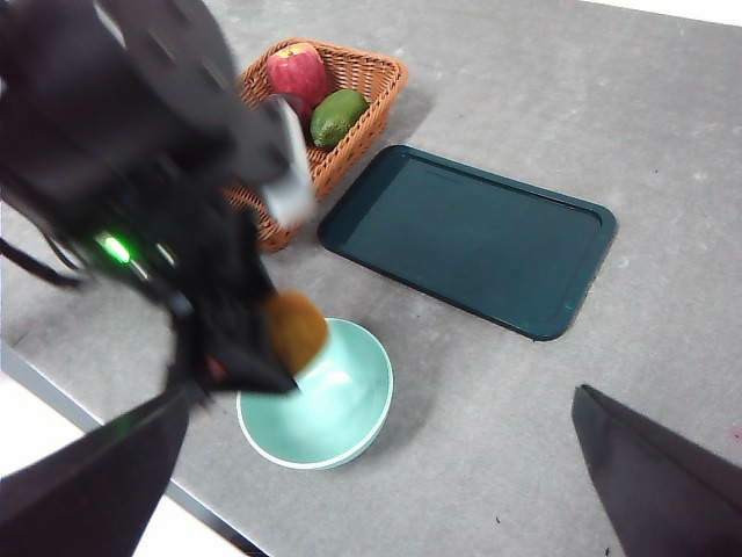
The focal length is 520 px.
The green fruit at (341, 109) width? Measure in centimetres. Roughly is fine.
Approximately 4 cm
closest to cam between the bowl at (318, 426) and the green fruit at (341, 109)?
The bowl
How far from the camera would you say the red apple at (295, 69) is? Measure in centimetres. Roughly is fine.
Approximately 60 cm
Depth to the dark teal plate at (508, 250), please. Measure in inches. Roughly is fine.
Approximately 20 in
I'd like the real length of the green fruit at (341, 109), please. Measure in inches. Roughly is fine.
Approximately 3 in
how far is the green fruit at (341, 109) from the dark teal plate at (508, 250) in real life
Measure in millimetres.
Approximately 238 mm
